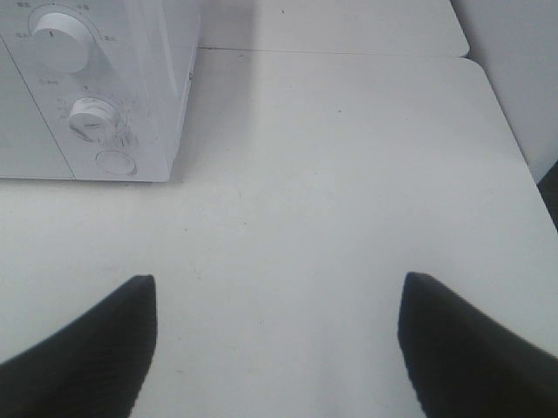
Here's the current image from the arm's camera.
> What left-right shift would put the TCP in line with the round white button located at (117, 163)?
Left by 14.7 centimeters
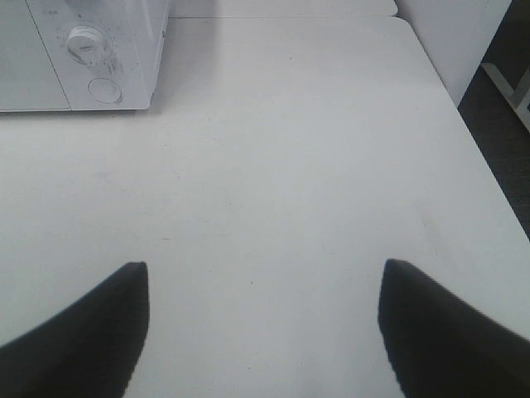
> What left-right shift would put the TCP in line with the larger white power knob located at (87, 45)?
Left by 17.1 centimeters
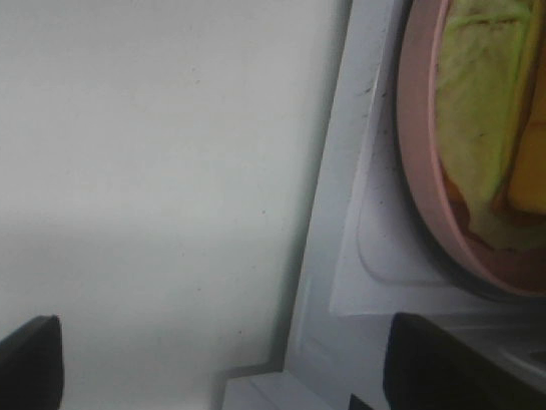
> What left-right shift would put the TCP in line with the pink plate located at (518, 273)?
Right by 15.1 centimeters
